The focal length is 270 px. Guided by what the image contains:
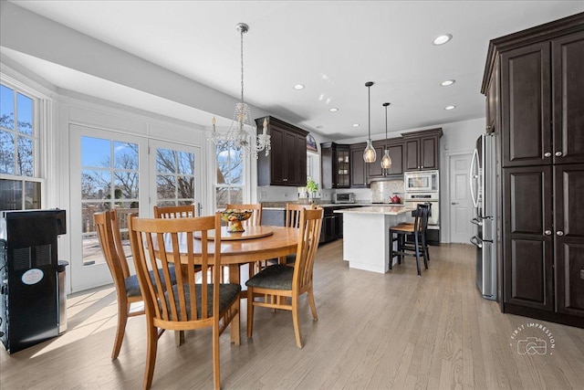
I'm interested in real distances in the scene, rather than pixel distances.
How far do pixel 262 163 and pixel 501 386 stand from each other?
4023mm

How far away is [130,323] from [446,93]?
500 centimetres

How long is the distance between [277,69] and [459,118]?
4198mm

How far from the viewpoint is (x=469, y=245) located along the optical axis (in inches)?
216

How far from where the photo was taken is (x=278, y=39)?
2637 millimetres

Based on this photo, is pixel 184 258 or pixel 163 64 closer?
pixel 184 258

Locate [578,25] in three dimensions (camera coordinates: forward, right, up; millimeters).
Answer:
(2098, 2261, 1337)

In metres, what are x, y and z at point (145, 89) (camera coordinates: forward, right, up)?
(3.02, -1.66, 1.19)

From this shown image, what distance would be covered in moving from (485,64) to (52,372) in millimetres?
4855

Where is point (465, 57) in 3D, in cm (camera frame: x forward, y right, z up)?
(303, 198, 157)

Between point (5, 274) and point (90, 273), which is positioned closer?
point (5, 274)

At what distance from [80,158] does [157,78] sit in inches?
51.2

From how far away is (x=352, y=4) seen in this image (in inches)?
85.0

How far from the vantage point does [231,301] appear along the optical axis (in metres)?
1.73

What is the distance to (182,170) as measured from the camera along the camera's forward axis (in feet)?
13.7

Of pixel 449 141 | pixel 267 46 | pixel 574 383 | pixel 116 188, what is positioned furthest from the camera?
pixel 449 141

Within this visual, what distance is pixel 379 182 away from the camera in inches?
267

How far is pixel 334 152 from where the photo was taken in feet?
22.8

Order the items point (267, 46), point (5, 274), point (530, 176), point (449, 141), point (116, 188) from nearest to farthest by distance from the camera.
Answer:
point (5, 274) → point (530, 176) → point (267, 46) → point (116, 188) → point (449, 141)

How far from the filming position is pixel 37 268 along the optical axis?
2.05m

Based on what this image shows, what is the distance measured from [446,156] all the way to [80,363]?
259 inches

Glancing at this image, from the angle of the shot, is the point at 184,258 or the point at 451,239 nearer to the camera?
the point at 184,258

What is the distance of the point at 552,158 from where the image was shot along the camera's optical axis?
7.28 ft
